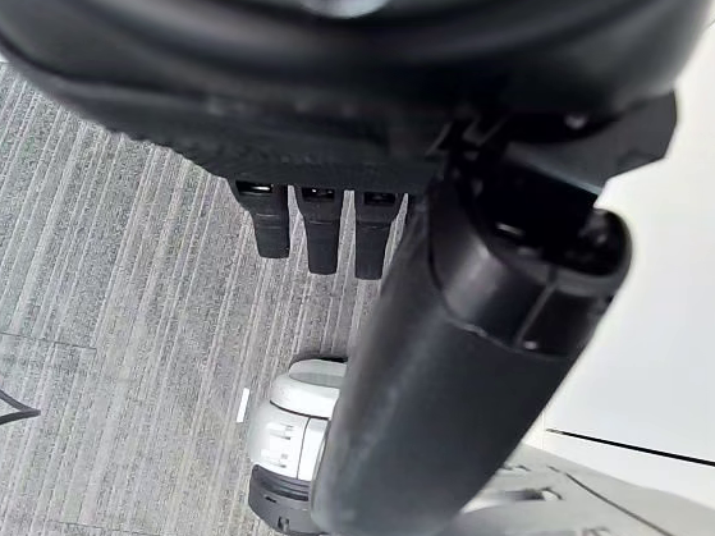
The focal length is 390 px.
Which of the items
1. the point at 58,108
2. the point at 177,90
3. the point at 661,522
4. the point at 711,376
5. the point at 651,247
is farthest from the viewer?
the point at 58,108

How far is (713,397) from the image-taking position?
0.287 metres

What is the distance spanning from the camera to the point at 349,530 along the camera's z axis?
78mm

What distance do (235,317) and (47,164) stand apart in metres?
0.399

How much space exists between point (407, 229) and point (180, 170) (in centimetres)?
71.3

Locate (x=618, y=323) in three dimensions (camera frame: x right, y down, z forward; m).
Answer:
(0.287, 0.061, 0.412)

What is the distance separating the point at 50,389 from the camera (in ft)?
1.917

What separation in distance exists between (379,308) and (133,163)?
0.749m

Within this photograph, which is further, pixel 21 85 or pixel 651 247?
pixel 21 85

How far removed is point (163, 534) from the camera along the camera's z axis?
0.545 meters

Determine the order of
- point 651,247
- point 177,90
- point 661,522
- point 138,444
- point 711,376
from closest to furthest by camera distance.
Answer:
1. point 177,90
2. point 661,522
3. point 711,376
4. point 651,247
5. point 138,444

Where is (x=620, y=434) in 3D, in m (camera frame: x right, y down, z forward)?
(0.271, 0.171, 0.381)

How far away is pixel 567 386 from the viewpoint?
490 mm

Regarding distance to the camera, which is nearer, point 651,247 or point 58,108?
point 651,247

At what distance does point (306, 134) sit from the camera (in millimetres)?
57

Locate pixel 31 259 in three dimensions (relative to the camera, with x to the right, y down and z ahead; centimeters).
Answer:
(-50.4, -1.3, 63.0)

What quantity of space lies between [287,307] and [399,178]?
1.896 feet

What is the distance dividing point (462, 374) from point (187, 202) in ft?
2.298

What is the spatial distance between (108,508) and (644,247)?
0.755 meters

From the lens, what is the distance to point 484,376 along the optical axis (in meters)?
0.049

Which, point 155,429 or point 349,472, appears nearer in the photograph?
point 349,472

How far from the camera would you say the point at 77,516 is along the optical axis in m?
0.544

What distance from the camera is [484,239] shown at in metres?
0.046
